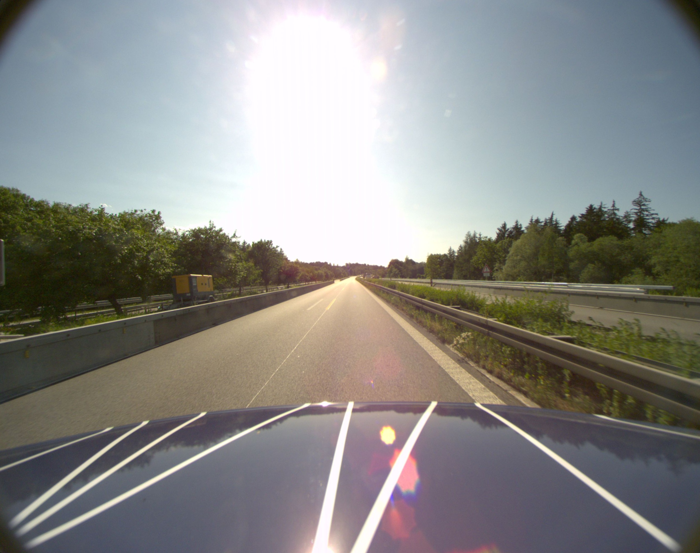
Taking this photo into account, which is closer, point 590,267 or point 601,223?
point 590,267

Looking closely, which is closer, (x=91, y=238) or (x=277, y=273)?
(x=91, y=238)

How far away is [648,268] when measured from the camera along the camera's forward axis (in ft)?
102

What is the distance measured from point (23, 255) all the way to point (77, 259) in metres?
1.42

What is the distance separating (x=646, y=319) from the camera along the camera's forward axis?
29.8ft

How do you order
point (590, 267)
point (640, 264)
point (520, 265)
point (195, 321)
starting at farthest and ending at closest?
point (520, 265)
point (590, 267)
point (640, 264)
point (195, 321)

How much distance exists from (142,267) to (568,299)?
73.9 feet

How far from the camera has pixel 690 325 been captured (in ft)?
26.0

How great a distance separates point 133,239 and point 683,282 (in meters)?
45.7

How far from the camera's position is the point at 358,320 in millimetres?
9349

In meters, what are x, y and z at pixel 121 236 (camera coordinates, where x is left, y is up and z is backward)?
(10.42, 1.91, -11.13)

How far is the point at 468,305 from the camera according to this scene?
704 centimetres

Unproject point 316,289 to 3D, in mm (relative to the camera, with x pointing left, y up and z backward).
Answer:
(4548, -1279, -32443)

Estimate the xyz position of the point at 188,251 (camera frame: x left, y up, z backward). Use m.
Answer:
(12.30, 2.08, -18.54)

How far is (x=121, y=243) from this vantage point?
10968 mm

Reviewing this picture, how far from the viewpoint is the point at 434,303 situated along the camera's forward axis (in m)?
8.19

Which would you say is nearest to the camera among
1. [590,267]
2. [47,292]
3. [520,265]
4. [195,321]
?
[195,321]

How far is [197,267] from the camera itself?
19.0 meters

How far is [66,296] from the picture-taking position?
428 inches

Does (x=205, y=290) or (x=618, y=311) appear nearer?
(x=618, y=311)

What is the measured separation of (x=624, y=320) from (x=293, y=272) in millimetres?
40560

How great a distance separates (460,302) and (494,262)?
37286 mm

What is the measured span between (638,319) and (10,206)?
43012 mm
